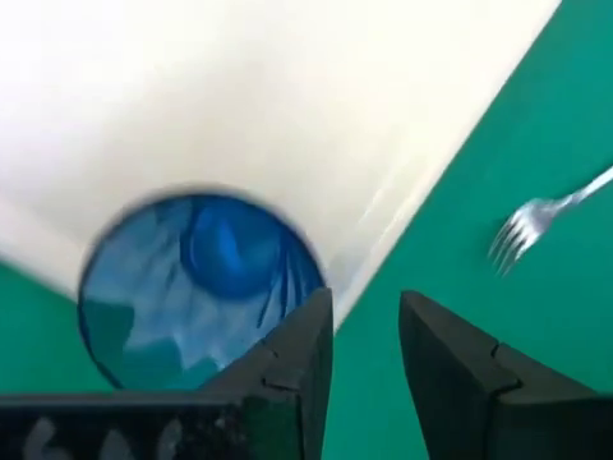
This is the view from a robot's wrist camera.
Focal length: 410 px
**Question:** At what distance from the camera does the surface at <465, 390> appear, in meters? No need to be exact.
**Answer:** The depth is 0.07 m.

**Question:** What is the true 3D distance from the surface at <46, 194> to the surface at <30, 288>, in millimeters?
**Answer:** Around 59 mm, point to point.

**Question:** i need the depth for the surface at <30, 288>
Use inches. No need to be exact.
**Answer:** The surface at <30, 288> sits about 10 in away.

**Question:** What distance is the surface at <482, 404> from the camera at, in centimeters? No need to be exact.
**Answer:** Its depth is about 6 cm.

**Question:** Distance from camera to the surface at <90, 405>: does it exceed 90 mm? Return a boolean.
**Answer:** false

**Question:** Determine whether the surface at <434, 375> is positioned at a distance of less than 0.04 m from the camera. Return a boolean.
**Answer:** false

